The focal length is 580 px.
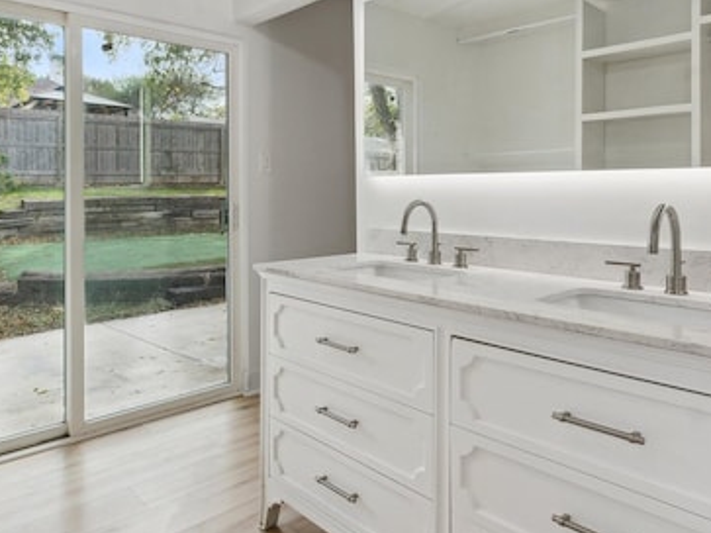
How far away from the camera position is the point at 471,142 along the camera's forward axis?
2135 millimetres

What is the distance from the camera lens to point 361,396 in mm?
1687

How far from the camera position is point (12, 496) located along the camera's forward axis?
7.44 feet

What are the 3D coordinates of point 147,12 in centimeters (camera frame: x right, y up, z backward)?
(-104, 127, -276)

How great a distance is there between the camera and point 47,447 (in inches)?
105

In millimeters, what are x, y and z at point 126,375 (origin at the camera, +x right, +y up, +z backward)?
(-1167, -542, -2973)

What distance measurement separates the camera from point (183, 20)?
290 centimetres

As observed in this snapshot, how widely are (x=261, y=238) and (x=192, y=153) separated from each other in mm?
628

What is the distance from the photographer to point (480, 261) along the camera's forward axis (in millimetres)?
2095

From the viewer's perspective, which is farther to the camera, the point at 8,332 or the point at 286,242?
the point at 286,242

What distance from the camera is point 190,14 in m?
2.93

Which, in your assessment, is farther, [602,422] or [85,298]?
[85,298]

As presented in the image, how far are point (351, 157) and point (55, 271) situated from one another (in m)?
1.97

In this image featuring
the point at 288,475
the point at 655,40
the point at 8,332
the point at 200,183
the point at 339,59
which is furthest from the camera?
the point at 339,59

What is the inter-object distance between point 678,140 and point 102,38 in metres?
2.50

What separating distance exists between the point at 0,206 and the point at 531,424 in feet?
7.69

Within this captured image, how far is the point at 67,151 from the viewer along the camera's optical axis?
8.62 ft

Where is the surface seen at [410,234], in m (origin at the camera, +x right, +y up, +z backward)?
(0.22, 0.14, -2.34)

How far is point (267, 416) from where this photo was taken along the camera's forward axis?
204 cm

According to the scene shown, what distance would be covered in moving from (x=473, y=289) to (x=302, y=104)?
2.25 m

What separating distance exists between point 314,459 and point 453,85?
1.42 metres

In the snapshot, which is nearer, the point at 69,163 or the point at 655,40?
the point at 655,40

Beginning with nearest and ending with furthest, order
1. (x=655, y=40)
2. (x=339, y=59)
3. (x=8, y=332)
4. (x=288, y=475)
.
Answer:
(x=655, y=40)
(x=288, y=475)
(x=8, y=332)
(x=339, y=59)
